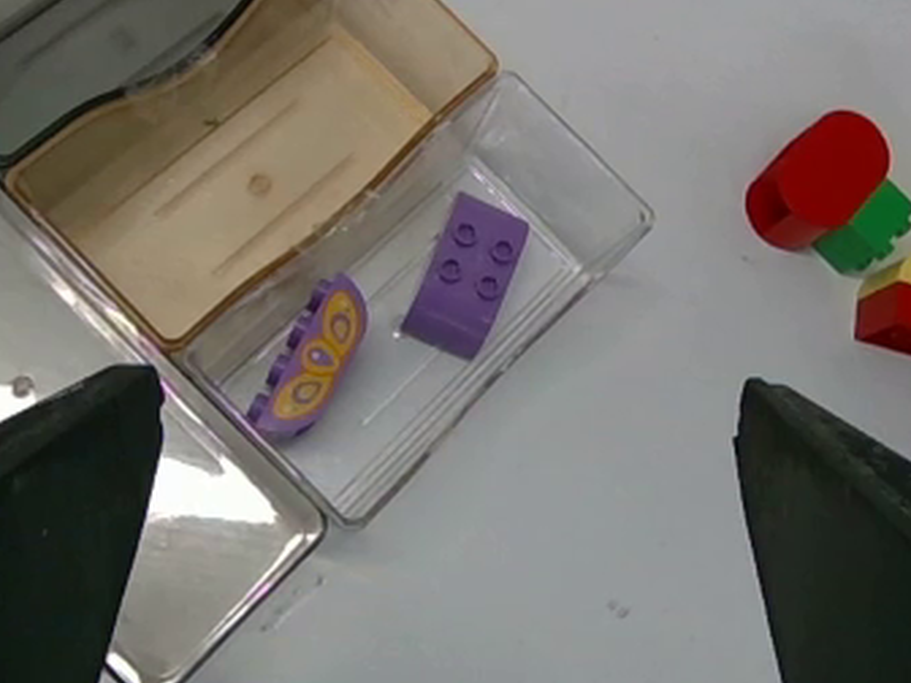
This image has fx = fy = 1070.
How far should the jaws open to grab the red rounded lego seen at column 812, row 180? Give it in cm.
~4.1 cm

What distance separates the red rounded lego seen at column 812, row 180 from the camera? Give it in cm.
~45.2 cm

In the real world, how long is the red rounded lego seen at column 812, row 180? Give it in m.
~0.071 m

